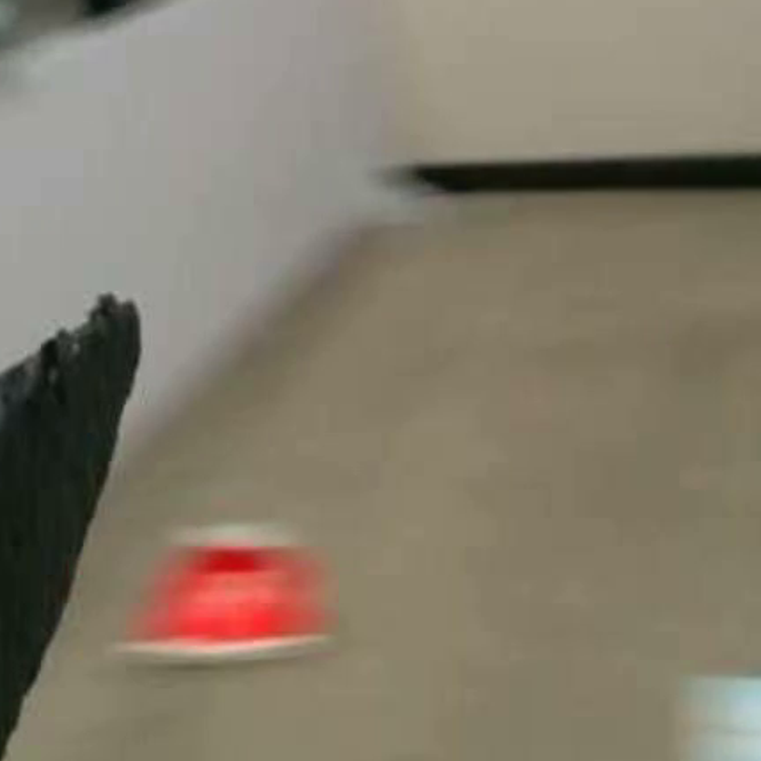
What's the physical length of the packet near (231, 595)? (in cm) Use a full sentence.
The estimate for the length of the packet near (231, 595) is 18.5cm.
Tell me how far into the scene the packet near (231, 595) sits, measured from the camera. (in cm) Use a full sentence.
From the lens, the packet near (231, 595) is about 87.9cm away.
